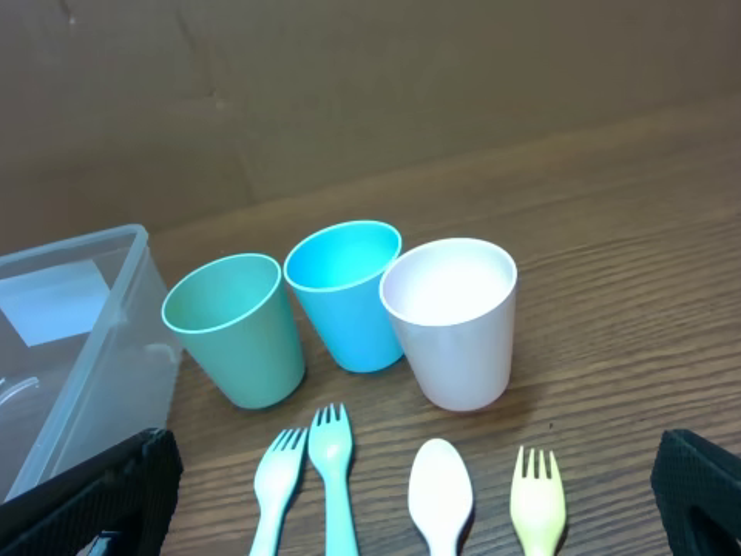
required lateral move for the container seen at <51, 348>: left
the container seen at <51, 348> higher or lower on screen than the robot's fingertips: higher
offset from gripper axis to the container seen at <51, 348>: left: 293 millimeters, down: 150 millimeters
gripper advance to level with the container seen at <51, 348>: 268 millimeters
